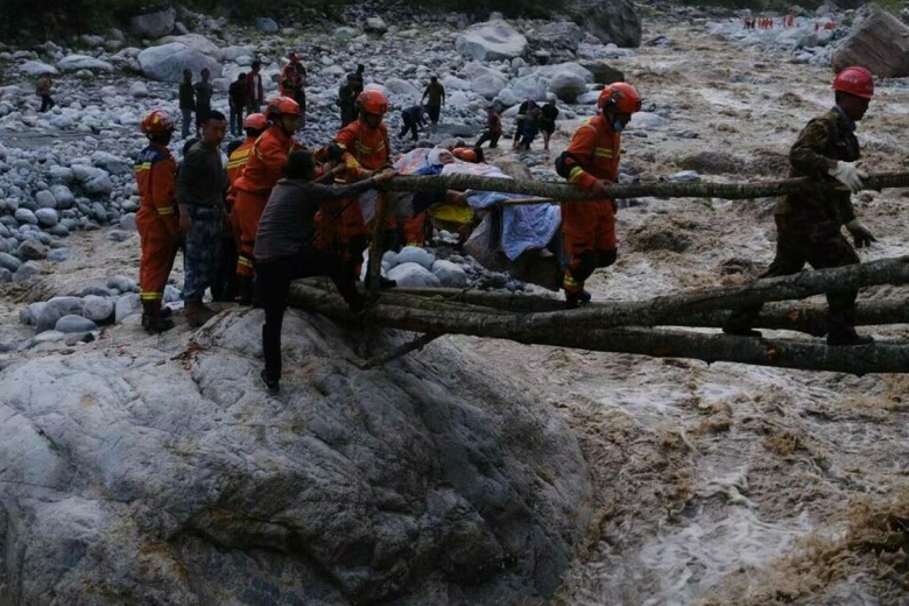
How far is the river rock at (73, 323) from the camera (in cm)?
943.8
